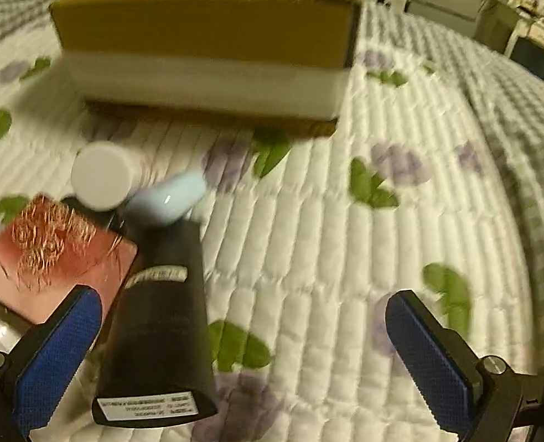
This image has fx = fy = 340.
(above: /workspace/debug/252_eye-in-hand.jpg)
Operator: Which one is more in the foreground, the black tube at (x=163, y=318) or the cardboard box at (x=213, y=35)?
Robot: The black tube.
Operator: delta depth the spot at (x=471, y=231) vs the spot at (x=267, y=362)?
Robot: Roughly 3.4 cm.
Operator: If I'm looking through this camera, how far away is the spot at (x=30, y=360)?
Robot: Roughly 6.3 cm.
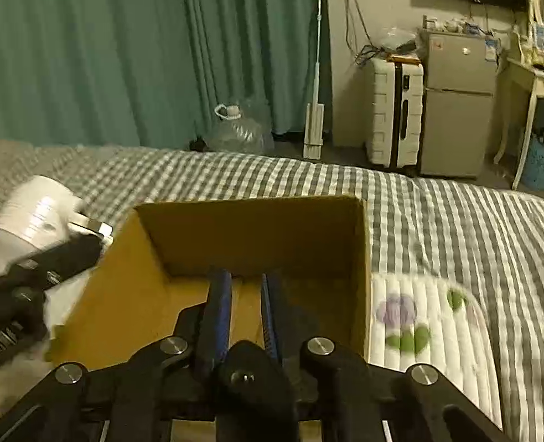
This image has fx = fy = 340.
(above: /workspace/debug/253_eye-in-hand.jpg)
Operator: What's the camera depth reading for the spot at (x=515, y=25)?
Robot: Roughly 141.7 cm.
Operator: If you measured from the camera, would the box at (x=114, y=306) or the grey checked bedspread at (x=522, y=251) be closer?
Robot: The box.
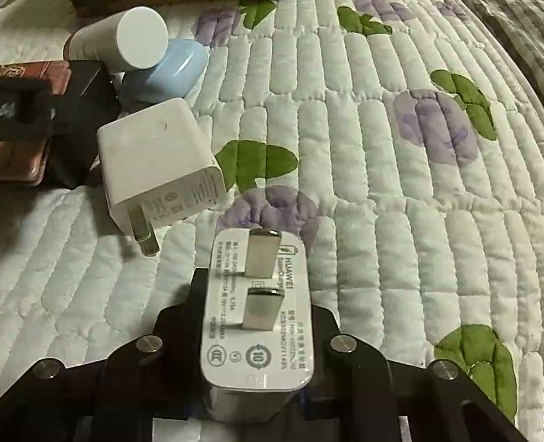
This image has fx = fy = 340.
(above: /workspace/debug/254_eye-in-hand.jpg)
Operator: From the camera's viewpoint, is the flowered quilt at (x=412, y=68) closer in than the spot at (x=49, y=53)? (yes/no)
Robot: Yes.
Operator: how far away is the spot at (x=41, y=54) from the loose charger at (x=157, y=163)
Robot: Roughly 17.5 cm.
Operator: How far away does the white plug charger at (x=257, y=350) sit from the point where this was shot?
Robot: Roughly 6.9 cm.
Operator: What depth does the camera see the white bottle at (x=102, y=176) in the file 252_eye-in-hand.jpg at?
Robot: Roughly 16.4 cm.
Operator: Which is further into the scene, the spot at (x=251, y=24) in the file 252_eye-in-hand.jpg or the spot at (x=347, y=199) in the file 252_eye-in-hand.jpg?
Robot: The spot at (x=347, y=199) in the file 252_eye-in-hand.jpg.
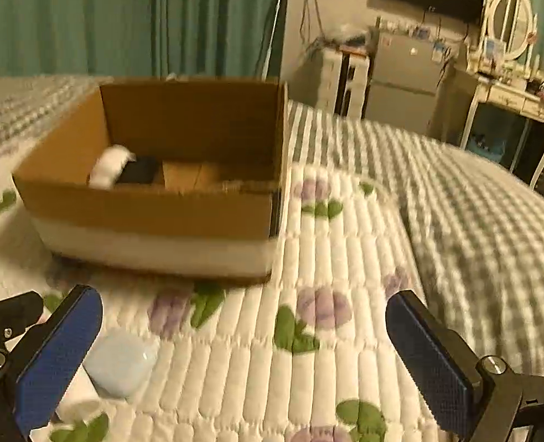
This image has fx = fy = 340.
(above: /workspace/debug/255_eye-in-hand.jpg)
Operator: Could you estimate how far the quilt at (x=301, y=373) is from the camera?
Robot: Roughly 21.8 cm.
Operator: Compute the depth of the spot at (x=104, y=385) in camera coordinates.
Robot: Roughly 20.7 cm.
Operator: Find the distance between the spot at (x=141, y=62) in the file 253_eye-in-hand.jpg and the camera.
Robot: Roughly 153.9 cm.
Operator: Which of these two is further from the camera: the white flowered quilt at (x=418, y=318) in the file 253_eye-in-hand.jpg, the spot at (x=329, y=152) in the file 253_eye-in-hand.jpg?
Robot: The spot at (x=329, y=152) in the file 253_eye-in-hand.jpg.
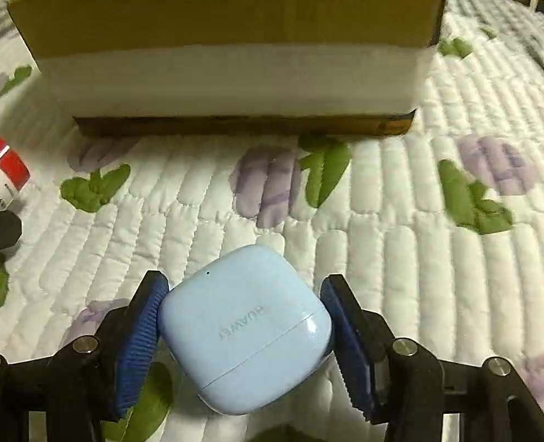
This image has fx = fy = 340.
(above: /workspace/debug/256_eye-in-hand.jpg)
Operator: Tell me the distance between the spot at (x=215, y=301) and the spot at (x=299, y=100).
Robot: Roughly 10.8 cm.
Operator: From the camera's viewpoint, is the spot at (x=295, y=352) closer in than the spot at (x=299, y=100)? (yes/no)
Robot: Yes.
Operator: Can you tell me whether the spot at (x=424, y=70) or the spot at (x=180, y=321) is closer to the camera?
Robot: The spot at (x=180, y=321).
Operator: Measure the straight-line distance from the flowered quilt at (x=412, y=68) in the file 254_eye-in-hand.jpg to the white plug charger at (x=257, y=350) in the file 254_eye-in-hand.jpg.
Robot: Roughly 17.0 cm.
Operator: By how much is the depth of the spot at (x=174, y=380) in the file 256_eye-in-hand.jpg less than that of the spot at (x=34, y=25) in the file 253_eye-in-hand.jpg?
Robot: 74.4 cm.
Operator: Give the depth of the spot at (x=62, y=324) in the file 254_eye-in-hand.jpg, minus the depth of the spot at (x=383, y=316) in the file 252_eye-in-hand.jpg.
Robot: -5.9 cm.
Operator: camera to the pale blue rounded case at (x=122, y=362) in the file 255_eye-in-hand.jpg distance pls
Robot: Roughly 22.1 cm.
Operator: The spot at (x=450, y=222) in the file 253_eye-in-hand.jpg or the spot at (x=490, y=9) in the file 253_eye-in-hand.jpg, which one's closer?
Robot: The spot at (x=450, y=222) in the file 253_eye-in-hand.jpg.
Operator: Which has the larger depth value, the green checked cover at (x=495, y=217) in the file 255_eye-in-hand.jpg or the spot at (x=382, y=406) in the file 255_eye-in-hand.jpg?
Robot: The green checked cover at (x=495, y=217) in the file 255_eye-in-hand.jpg.
